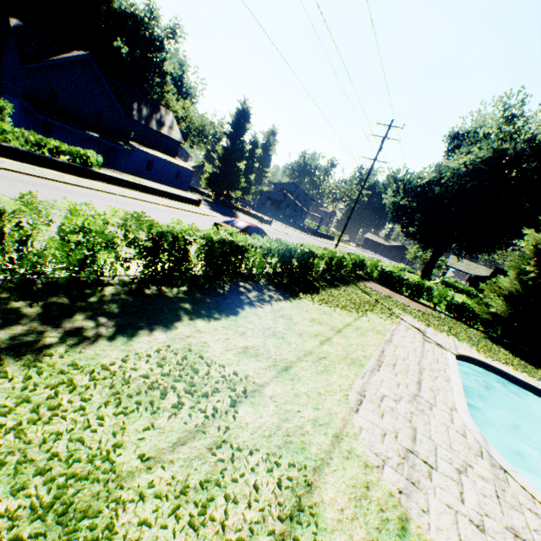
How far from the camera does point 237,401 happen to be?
4.43 metres

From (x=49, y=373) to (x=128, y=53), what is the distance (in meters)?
56.1

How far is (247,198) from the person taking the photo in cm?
6316

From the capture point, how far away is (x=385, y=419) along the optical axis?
554 cm

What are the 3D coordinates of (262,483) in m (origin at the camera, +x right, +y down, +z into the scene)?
(-0.10, 2.64, 3.36)

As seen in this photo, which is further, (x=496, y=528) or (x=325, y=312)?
(x=325, y=312)

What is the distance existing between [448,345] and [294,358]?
418 inches

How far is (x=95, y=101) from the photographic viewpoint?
3397 cm

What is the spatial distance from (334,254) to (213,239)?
35.0 ft

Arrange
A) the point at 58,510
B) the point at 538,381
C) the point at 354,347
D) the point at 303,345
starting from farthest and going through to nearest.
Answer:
the point at 538,381 → the point at 354,347 → the point at 303,345 → the point at 58,510

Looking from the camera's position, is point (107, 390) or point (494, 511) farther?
point (494, 511)

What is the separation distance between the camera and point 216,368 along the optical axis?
508 centimetres

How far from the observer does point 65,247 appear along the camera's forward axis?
4871 mm

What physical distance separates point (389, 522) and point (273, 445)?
171 centimetres

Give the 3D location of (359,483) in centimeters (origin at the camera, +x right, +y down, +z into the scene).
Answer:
(128, 305, 389)

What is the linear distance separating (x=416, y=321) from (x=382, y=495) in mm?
13564

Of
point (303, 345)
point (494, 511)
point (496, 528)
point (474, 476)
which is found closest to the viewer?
point (496, 528)

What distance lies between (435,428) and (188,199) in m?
26.1

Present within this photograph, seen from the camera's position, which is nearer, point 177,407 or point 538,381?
point 177,407

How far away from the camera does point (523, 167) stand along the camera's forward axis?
3197 centimetres

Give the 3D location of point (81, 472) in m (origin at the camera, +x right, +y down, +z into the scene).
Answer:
(-1.93, 2.07, 2.76)

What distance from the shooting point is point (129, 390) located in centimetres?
390

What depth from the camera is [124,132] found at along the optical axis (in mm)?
38000
